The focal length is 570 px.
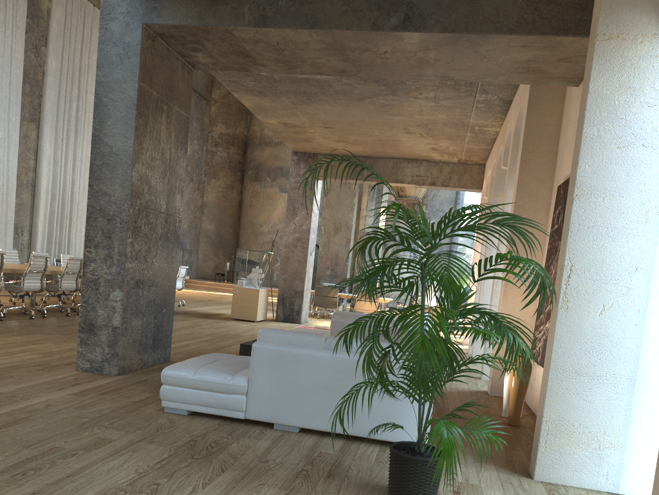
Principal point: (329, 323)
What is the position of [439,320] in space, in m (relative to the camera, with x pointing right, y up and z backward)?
(0.51, 0.02, -2.64)

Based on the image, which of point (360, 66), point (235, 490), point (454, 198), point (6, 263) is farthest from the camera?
point (454, 198)

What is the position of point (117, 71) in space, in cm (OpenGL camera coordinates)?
(-196, 233, -523)

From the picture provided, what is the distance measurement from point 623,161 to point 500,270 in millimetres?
1339

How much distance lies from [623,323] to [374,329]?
1.72 metres

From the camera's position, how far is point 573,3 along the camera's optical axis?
450 centimetres

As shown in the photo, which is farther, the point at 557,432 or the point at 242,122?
the point at 242,122

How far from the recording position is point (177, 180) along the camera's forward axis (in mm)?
6182

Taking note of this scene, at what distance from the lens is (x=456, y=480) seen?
349 centimetres

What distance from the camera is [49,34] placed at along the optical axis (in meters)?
15.8

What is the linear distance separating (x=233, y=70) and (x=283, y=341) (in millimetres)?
3506

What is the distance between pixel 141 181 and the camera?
545 cm

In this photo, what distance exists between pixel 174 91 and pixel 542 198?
162 inches

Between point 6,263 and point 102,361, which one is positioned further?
point 6,263

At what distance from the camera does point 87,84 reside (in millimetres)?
17646

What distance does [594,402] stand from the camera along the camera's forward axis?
3556 mm

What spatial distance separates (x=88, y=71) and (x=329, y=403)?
17.6m

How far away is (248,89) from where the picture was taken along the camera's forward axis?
28.3 feet

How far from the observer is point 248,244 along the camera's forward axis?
90.1 feet

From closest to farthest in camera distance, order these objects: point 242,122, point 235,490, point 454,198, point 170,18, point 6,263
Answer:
point 235,490
point 170,18
point 6,263
point 454,198
point 242,122

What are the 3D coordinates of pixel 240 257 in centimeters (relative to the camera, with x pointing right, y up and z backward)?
(-610, 455, -3873)

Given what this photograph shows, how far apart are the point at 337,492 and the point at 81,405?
227 cm

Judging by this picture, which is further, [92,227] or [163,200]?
[163,200]
